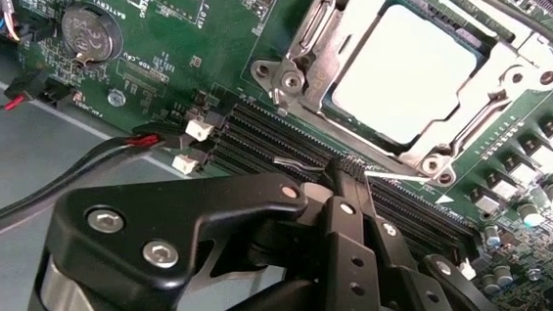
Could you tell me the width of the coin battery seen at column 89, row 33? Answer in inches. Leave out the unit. 0.9
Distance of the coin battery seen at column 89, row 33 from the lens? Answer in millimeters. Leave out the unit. 150
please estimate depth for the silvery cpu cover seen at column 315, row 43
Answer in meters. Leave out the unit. 0.141
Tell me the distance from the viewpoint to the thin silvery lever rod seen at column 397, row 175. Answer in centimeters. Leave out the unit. 17.9
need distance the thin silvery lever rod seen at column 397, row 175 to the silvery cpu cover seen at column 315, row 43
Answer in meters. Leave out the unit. 0.070
